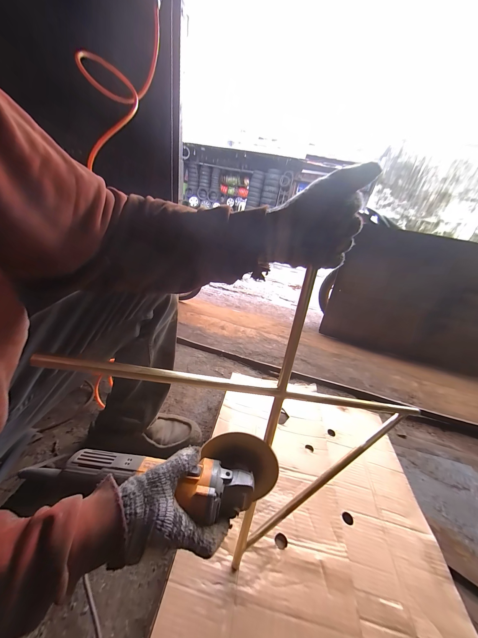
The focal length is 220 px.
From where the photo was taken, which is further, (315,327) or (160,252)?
(315,327)

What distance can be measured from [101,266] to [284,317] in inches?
60.57

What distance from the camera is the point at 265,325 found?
1429mm

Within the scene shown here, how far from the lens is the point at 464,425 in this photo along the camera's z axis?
0.79m

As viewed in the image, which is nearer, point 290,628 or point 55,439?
point 290,628

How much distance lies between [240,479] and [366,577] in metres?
0.36

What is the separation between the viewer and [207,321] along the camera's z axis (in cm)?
122.7

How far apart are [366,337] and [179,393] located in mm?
1265

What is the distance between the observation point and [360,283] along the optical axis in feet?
4.46

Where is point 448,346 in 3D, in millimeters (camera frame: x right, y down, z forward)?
(1215, 161, 1274)

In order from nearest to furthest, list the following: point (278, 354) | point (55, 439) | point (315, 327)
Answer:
point (55, 439)
point (278, 354)
point (315, 327)

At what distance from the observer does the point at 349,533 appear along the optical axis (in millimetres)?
464

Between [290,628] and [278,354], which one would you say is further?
[278,354]

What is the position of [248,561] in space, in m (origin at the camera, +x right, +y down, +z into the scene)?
(0.018, 0.451, 0.408)

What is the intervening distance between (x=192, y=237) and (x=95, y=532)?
0.35 m

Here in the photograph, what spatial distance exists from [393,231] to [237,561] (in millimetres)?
1559

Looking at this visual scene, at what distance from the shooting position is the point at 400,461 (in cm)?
63.1

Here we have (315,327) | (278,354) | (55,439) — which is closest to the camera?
(55,439)

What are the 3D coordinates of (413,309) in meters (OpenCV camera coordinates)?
(0.996, -0.051, 1.251)

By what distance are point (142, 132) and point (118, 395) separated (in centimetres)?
78.3

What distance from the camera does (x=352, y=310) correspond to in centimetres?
145.0

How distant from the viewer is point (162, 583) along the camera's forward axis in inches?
15.67

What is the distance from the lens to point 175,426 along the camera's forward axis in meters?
0.61
